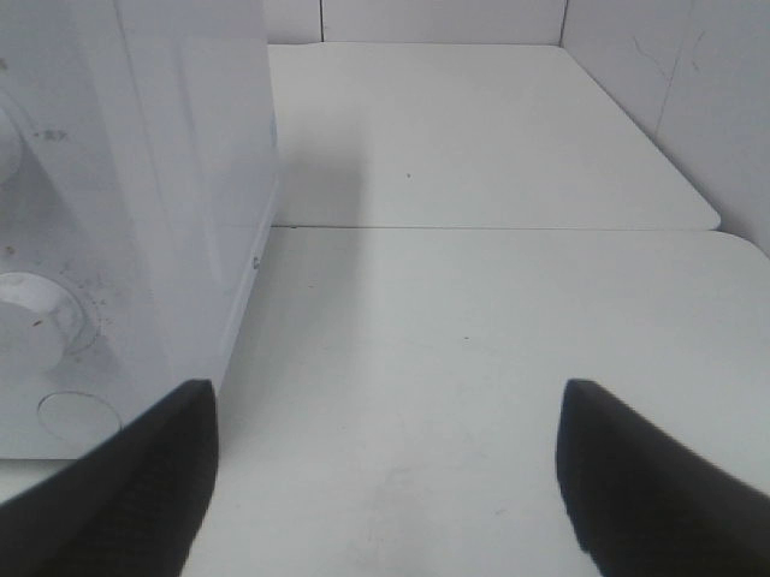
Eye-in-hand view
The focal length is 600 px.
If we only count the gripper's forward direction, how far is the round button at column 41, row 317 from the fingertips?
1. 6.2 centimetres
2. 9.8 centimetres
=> 2
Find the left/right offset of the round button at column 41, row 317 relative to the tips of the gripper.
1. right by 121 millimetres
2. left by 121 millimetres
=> 2
